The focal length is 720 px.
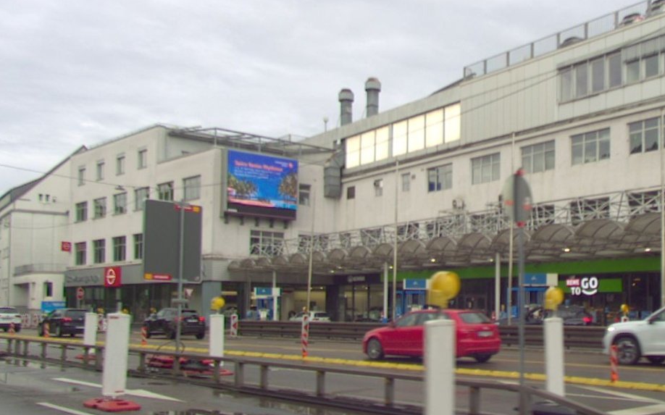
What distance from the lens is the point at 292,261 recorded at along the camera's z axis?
48106 millimetres

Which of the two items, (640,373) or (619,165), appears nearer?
(640,373)

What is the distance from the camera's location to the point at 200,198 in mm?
58472

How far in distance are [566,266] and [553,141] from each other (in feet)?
24.9

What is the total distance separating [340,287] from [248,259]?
792cm

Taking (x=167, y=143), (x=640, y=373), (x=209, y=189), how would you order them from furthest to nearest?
(x=167, y=143) → (x=209, y=189) → (x=640, y=373)

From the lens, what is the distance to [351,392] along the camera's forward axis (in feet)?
41.8

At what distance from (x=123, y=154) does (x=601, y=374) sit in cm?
6023

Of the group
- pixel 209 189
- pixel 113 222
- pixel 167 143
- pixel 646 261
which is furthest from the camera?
pixel 113 222

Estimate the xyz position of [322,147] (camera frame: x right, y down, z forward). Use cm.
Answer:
(-68, -510, 6549)

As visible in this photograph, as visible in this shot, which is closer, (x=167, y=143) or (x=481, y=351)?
(x=481, y=351)

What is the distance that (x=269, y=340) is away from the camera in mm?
39773

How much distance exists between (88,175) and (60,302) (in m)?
17.5

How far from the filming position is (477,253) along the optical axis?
34977 mm

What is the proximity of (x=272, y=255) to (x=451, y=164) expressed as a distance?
17.2m

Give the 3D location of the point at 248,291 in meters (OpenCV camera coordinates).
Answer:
(-6.37, 6.38, 57.31)

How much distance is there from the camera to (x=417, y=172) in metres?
53.6

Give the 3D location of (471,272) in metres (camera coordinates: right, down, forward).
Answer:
(9.17, 4.11, 46.83)

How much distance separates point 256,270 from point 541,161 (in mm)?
21495

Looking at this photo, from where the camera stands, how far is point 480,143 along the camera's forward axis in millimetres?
47877

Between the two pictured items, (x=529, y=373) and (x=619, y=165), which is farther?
(x=619, y=165)

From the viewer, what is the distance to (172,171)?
6250 cm

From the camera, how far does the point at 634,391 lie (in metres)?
12.0
